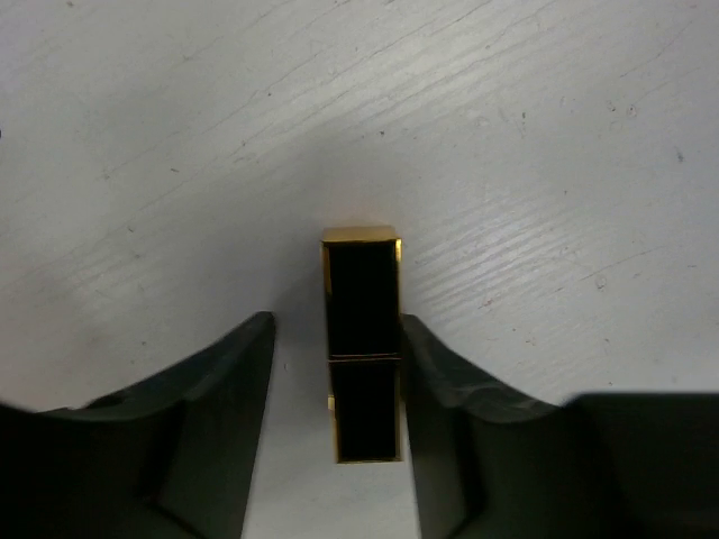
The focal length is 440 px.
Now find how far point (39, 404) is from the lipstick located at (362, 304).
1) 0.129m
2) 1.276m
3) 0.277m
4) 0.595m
1

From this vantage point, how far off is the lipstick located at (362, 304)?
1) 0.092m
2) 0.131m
2

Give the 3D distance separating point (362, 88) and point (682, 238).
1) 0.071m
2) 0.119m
2

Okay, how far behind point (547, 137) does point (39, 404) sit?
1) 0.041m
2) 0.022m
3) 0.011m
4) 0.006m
2

